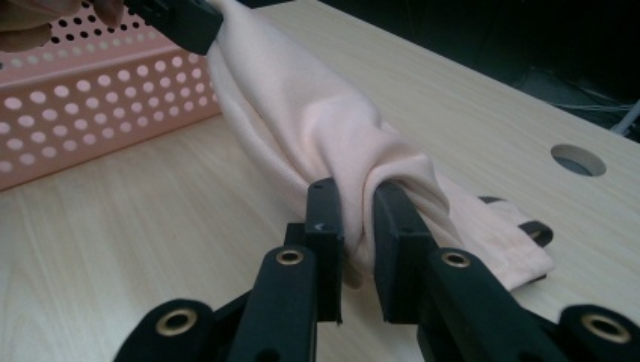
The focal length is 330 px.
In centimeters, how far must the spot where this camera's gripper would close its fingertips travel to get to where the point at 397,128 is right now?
26.1

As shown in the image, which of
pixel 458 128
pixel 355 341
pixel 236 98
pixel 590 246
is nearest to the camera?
pixel 236 98

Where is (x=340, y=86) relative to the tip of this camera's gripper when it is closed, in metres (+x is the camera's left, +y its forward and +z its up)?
(0.000, 0.021, 0.045)

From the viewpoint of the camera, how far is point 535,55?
6.185 ft

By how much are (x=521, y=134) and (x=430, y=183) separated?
0.323 meters

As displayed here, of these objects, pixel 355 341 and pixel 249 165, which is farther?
pixel 249 165

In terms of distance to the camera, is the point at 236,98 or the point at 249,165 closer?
the point at 236,98

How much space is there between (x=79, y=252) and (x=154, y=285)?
0.066 metres

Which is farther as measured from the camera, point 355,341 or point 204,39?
point 355,341

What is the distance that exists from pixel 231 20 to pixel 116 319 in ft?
0.616

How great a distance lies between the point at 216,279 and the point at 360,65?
1.154ft

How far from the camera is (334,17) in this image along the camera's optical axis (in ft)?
1.948

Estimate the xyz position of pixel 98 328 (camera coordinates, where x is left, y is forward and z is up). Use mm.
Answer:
(134, 197, -89)

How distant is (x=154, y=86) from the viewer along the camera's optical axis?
0.959 feet

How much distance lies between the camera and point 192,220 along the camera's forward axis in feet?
0.840

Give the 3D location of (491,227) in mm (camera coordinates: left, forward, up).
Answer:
(-127, 241, -34)

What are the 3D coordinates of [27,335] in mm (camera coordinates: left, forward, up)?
(172, 193, -91)

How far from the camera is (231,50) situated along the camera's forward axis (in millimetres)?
139

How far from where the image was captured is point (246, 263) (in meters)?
0.233

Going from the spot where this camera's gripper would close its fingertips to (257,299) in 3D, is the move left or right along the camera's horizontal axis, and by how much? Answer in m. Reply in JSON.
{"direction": "left", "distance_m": 0.019}

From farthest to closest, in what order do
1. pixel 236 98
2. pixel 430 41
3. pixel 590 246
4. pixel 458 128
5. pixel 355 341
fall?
1. pixel 430 41
2. pixel 458 128
3. pixel 590 246
4. pixel 355 341
5. pixel 236 98

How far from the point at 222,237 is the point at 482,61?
1.618 m

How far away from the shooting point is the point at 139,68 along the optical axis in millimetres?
275

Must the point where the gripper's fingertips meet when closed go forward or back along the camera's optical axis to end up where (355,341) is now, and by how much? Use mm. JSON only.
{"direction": "forward", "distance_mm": 85}

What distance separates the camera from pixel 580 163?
329 millimetres

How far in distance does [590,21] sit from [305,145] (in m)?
2.378

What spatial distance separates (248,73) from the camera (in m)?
0.129
